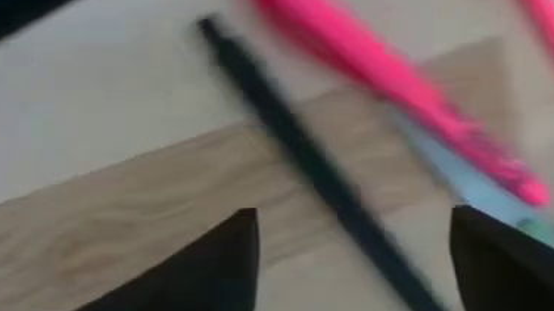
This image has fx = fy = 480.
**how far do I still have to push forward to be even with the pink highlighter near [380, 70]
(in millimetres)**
Roughly 51 mm

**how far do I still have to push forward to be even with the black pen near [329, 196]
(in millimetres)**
Roughly 41 mm

